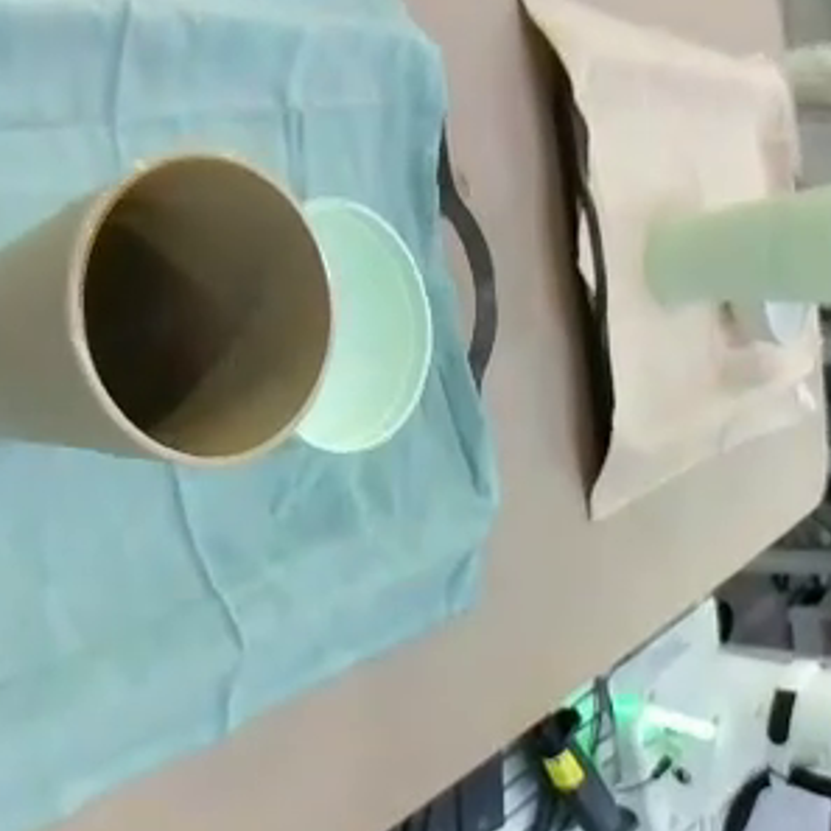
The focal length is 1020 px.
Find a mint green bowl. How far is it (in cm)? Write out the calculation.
Position in the image: (379, 365)
Edge pixels: (363, 449), (369, 212)
Apparent size = √((369 − 363)² + (449 − 212)²) = 237 px
True size ≈ 11.1 cm
Distance = focal length × true size ÷ apparent size = 1020 × 11.1 ÷ 237 = 47.8 cm
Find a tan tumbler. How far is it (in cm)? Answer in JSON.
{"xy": [155, 325], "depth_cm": 33.9}
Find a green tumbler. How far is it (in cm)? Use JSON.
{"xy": [801, 247], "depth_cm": 63.5}
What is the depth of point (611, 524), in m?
0.73
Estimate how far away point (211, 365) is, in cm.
32.3
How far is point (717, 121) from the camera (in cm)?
83.2
